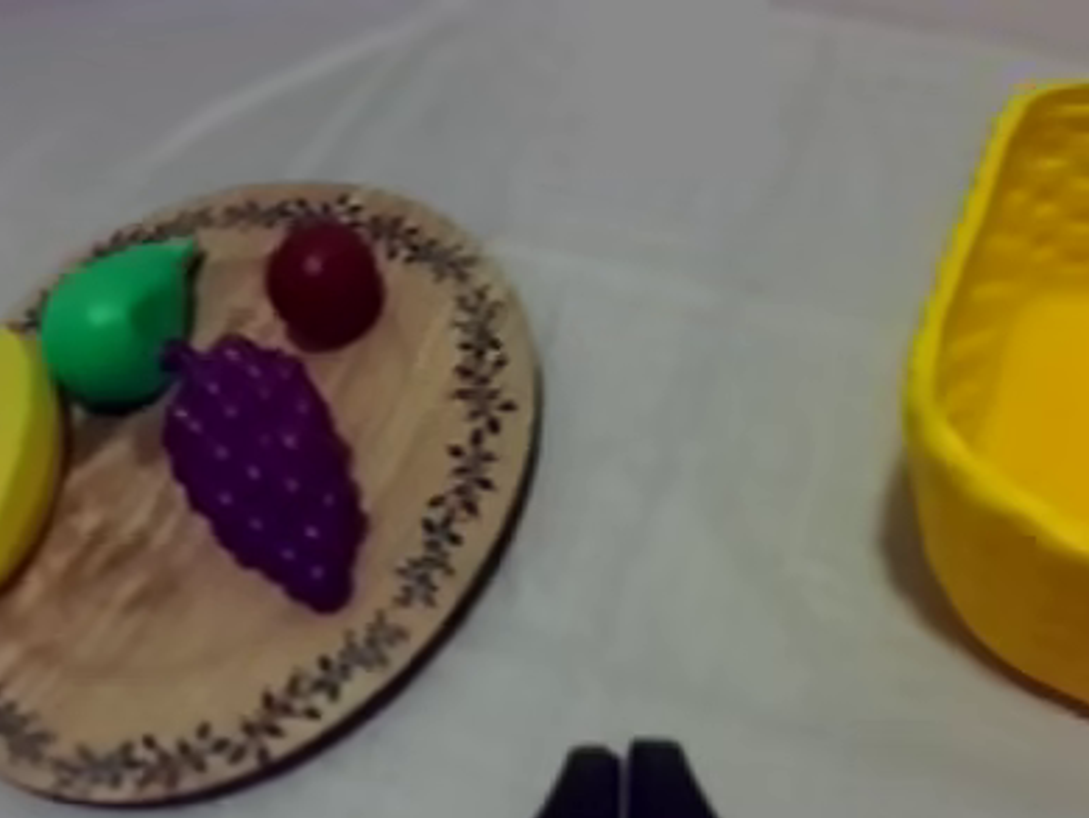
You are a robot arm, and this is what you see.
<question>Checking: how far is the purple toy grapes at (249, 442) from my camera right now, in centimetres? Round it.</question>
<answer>Roughly 37 cm.</answer>
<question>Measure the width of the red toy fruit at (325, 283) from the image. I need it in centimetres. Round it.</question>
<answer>Roughly 5 cm.</answer>
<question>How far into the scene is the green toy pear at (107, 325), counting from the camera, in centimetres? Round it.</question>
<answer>Roughly 41 cm.</answer>
